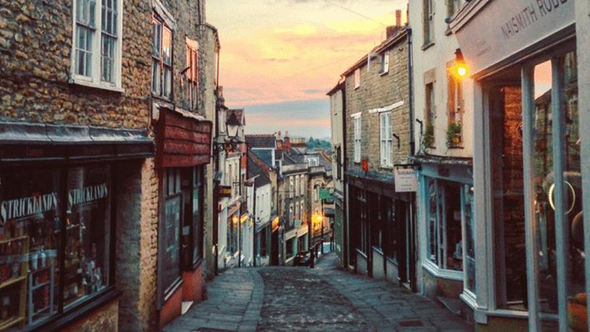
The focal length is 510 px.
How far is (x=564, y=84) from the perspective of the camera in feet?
18.1

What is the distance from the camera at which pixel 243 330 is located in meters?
9.87

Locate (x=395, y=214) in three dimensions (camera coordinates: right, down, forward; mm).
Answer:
(3105, 1507, 16068)

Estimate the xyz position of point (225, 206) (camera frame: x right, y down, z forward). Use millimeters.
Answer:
(-3776, 2206, 27974)

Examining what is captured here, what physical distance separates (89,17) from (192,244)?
6.89 m

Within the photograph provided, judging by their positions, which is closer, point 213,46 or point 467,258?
point 467,258

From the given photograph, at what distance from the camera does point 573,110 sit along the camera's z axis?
527 cm

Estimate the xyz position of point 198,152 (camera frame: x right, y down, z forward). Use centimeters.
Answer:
(-232, -33, 1231)

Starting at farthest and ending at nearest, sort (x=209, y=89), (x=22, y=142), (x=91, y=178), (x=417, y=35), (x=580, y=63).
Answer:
(x=209, y=89), (x=417, y=35), (x=91, y=178), (x=22, y=142), (x=580, y=63)

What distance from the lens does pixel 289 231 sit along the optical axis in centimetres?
5461

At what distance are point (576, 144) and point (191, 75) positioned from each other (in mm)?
9854

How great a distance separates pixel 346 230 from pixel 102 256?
645 inches

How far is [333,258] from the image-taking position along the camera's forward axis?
40654mm

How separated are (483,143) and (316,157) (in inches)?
2388

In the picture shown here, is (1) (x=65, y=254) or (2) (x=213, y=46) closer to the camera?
(1) (x=65, y=254)

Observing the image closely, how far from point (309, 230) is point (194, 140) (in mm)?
44248

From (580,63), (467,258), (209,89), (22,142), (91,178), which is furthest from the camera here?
(209,89)

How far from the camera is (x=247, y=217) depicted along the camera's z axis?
3738 centimetres

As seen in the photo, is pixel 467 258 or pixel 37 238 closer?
pixel 37 238

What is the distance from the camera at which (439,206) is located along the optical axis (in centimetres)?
1254

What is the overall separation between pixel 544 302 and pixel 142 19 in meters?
7.61

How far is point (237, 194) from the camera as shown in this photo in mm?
33429

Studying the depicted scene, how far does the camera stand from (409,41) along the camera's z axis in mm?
14600
